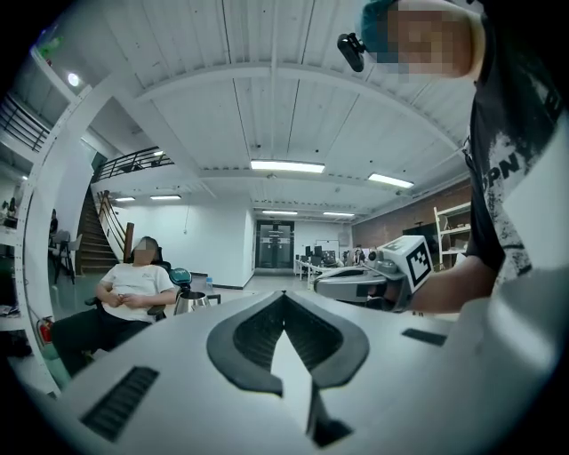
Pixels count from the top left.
Question: Say whether the spot at [307, 212] is located less than 8 meters from the camera that shot this. Return JSON.
Answer: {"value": true}

Question: Between the spot at [289, 130] and the spot at [307, 212], what's the distance (m)? Return JSON.
Answer: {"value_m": 3.25}

Question: Which sits further from the lens, the spot at [289, 130] or the spot at [259, 107]? Return JSON.
Answer: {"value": "spot at [289, 130]"}

Question: Give me the range from the camera to the spot at [318, 239]. I need it in m. Return JSON.
Answer: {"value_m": 4.86}

Question: What is the distance between the spot at [375, 195] and the spot at [257, 147], measured point to point (m)? Return JSON.
Answer: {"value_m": 3.85}

Question: quick q: the spot at [375, 195] under 1.8 meters from the cam? Return JSON.
Answer: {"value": false}

